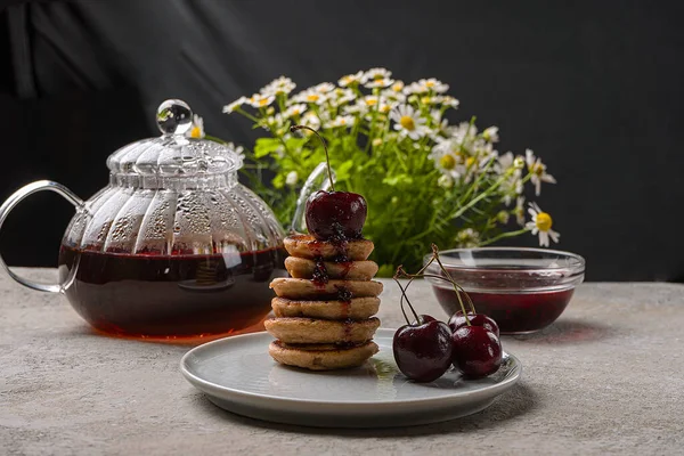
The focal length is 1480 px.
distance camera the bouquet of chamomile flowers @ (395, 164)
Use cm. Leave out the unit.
122.3
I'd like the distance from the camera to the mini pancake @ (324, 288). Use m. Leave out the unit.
0.790
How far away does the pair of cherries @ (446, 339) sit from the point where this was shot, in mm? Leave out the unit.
764
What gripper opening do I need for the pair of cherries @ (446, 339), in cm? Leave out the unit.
5.0
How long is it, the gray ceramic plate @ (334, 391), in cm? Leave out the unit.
16.4
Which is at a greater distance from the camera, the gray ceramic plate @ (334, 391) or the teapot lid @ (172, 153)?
teapot lid
